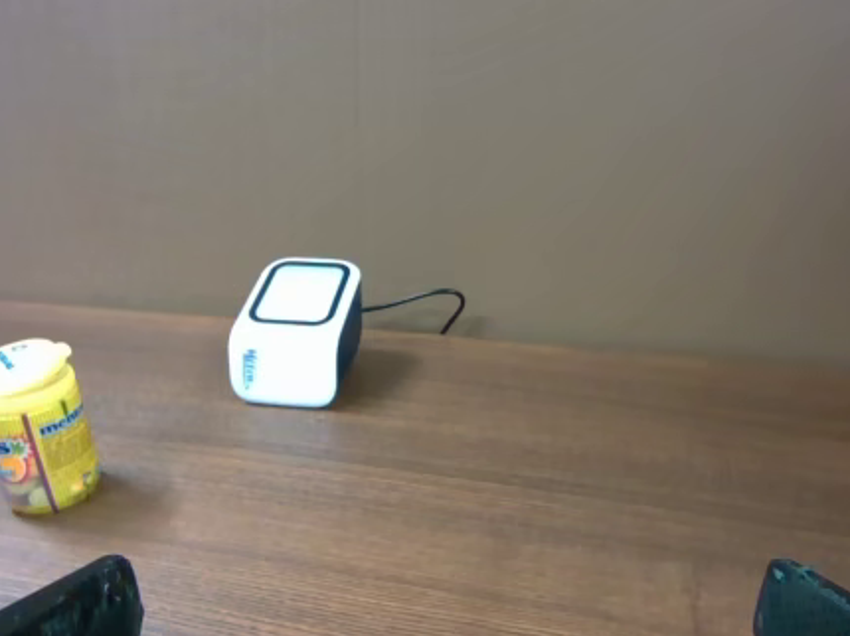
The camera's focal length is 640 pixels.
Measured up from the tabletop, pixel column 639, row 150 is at 19 centimetres.
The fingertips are 19 centimetres off the tabletop.
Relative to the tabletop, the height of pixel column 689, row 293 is 6 centimetres.
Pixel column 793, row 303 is 6 centimetres above the tabletop.
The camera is 26 centimetres above the tabletop.
